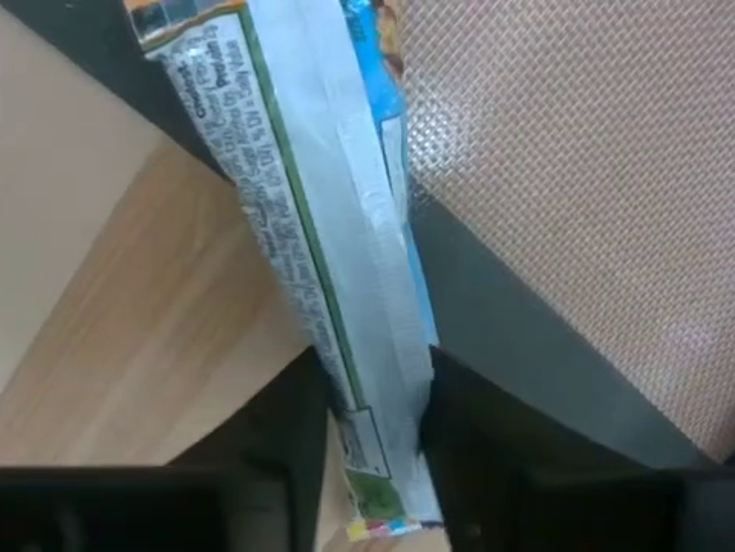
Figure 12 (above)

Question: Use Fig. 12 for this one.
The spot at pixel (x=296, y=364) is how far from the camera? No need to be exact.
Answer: From where the picture was taken, the spot at pixel (x=296, y=364) is about 0.09 metres away.

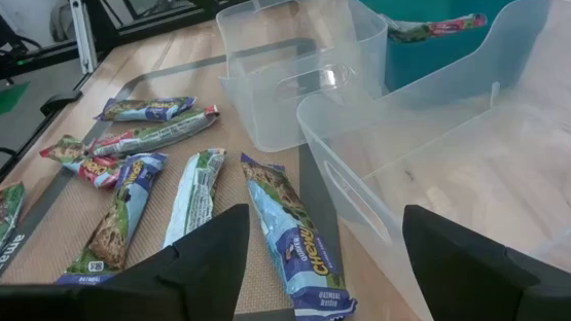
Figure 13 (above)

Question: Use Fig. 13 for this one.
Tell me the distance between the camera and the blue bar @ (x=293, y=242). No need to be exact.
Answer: The distance from the camera to the blue bar @ (x=293, y=242) is 0.19 metres.

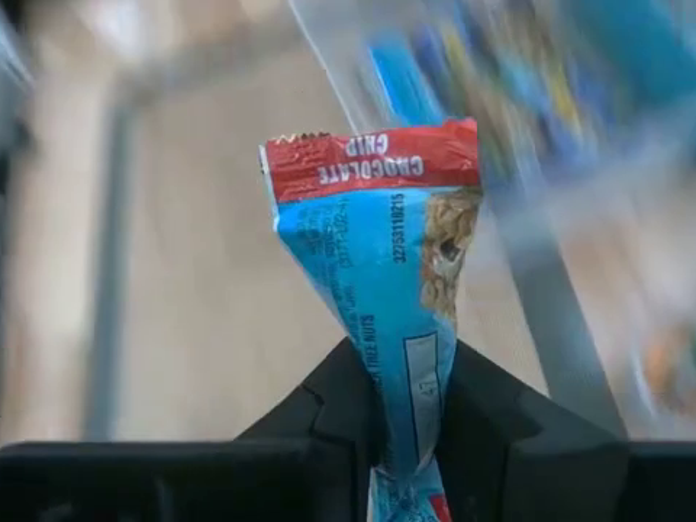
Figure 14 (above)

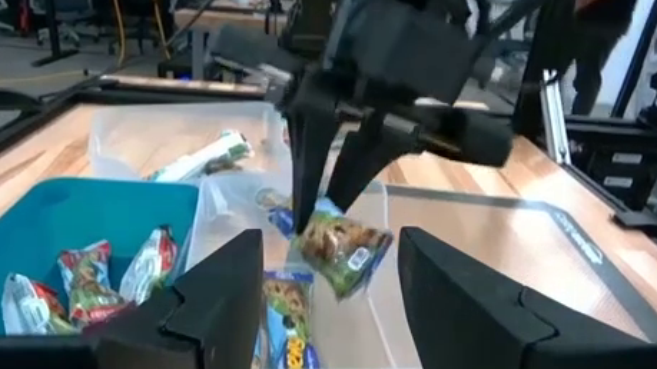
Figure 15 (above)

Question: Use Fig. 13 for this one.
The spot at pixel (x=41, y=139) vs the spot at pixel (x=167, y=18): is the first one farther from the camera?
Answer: no

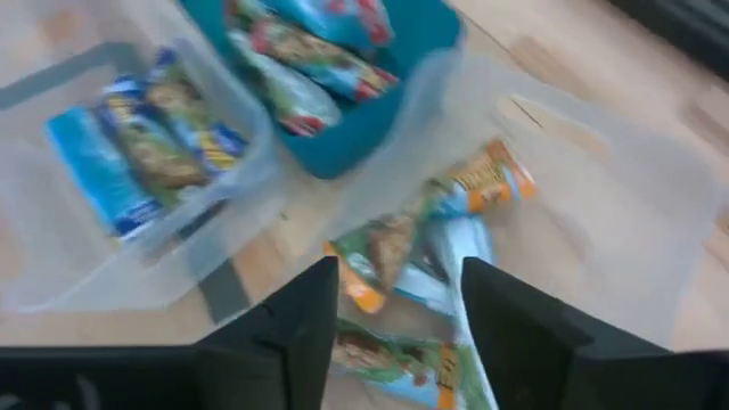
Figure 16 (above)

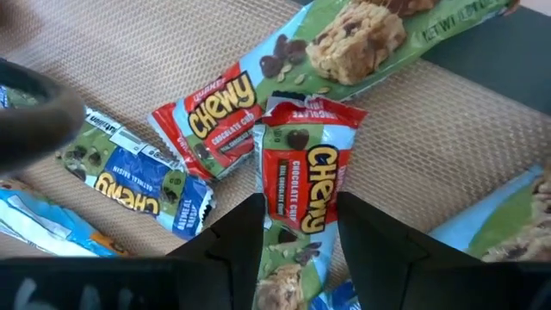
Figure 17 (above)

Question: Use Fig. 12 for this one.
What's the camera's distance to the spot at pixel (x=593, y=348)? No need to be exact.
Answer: The photo places the spot at pixel (x=593, y=348) at a depth of 0.14 metres.

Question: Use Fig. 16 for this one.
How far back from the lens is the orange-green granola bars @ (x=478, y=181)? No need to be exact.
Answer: Seen from the camera, the orange-green granola bars @ (x=478, y=181) lie at a depth of 0.21 metres.

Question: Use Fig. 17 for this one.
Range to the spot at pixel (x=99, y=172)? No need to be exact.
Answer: The estimated depth of the spot at pixel (x=99, y=172) from the camera is 0.13 metres.

